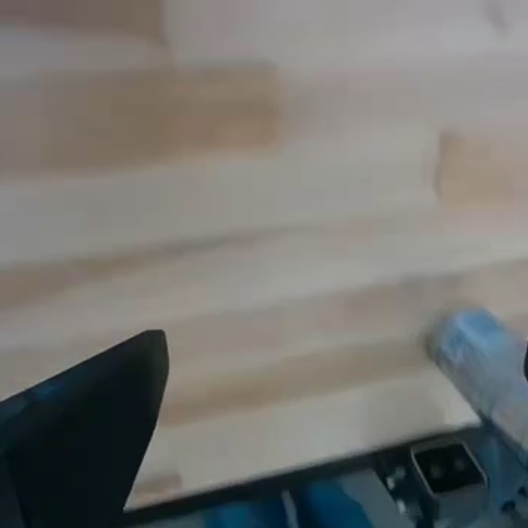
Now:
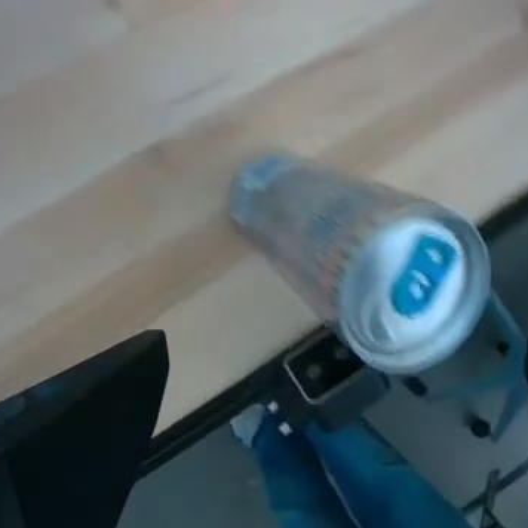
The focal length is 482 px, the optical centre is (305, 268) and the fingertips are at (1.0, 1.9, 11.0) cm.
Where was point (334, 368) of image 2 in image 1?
[450, 474]
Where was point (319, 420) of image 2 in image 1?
[425, 511]
